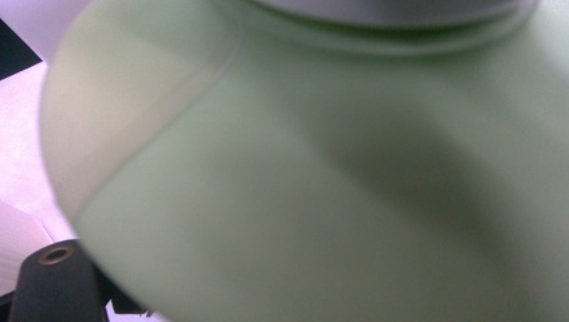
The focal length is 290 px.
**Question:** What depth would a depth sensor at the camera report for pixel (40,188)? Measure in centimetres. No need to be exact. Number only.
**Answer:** 25

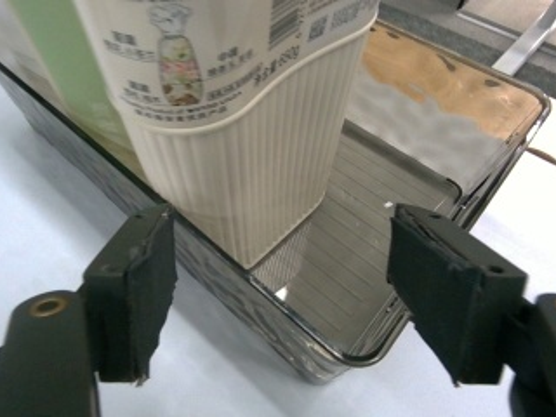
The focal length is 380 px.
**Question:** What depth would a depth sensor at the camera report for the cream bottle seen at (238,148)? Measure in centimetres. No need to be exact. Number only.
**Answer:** 12

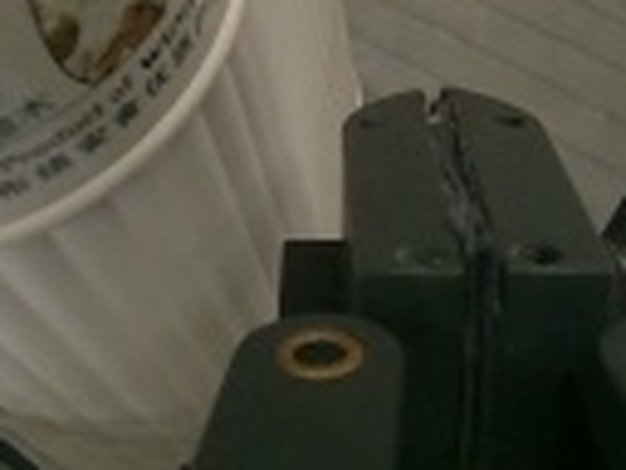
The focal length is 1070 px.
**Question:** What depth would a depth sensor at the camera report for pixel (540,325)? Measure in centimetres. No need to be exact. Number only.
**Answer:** 8

